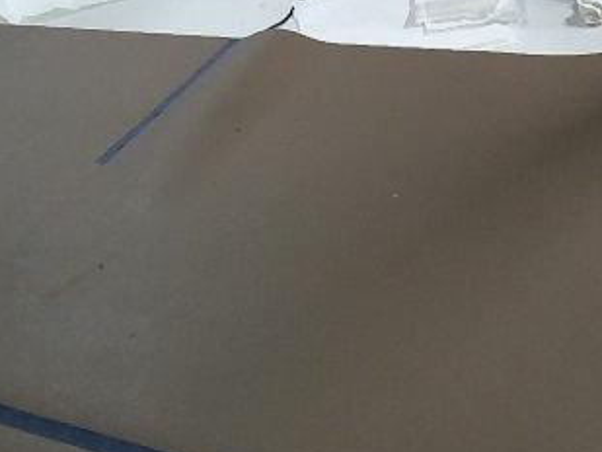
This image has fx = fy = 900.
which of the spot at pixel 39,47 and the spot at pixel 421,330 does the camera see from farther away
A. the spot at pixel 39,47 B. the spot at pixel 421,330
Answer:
A. the spot at pixel 39,47
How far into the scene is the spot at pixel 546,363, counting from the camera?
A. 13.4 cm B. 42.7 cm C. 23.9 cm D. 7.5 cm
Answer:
B. 42.7 cm
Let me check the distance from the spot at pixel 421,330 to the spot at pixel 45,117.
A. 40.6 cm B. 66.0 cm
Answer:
A. 40.6 cm
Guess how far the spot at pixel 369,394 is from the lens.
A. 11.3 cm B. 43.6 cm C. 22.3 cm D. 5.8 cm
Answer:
B. 43.6 cm
